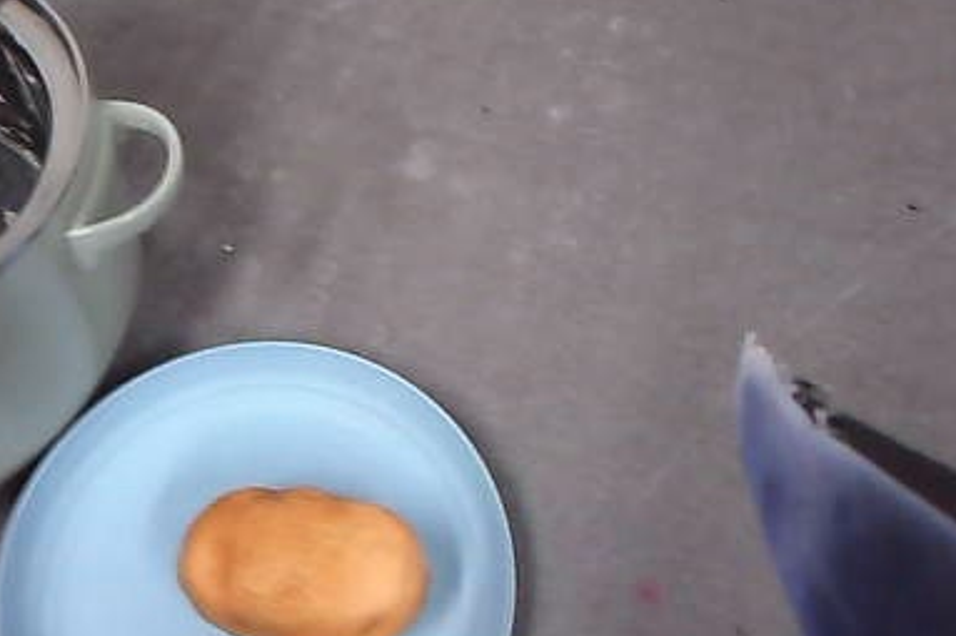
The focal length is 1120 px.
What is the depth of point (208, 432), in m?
0.494
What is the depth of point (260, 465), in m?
0.487
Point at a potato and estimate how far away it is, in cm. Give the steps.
Pixel: (313, 572)
Edges: (187, 540), (423, 603)
Apparent span = sqrt((423 - 187)^2 + (603 - 540)^2) = 244 px
True span: about 9.0 cm
Distance from the camera = focal length * true span / apparent span = 1120 * 9.0 / 244 = 41.3 cm
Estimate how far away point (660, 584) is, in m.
0.456
